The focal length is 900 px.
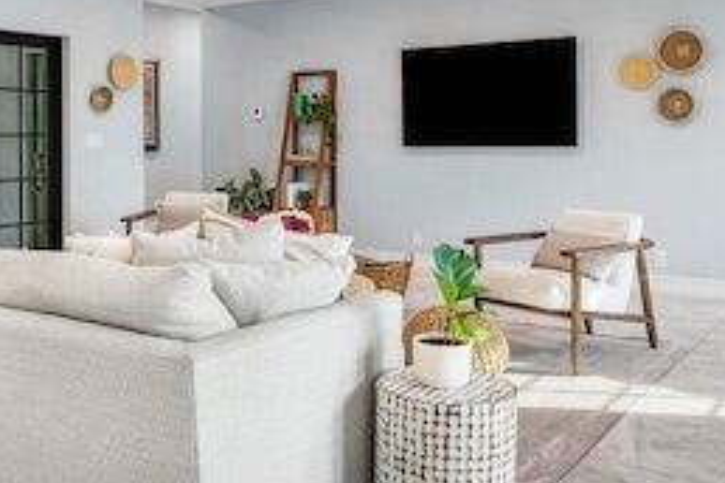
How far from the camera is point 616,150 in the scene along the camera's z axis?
713cm

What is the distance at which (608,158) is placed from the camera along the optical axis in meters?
7.17

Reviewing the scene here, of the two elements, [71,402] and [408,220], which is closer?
[71,402]

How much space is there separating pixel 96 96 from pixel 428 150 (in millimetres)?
2897

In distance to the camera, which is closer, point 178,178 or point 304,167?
point 304,167

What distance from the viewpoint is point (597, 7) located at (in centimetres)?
704

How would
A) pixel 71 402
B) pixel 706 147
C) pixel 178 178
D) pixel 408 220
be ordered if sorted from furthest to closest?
pixel 178 178
pixel 408 220
pixel 706 147
pixel 71 402

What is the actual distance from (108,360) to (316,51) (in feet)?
21.3

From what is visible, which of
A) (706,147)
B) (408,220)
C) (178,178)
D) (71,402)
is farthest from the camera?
(178,178)

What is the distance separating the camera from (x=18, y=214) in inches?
278

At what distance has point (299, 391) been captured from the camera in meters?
2.49

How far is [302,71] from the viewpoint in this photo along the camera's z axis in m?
8.48

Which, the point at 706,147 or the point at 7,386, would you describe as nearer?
the point at 7,386

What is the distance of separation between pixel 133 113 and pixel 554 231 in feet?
13.2

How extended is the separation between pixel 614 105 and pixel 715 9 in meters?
0.95

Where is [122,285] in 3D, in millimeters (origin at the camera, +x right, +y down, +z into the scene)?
(-635, 113, 2325)

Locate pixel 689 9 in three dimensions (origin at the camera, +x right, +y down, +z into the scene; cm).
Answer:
(231, -168, 672)

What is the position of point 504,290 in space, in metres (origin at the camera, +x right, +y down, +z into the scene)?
(0.73, 0.25, 5.01)

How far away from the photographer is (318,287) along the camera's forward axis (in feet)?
8.80

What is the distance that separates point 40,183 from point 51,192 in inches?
4.6

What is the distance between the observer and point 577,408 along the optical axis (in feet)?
13.4

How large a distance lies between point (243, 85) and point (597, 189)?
358 cm

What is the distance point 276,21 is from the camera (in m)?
8.59
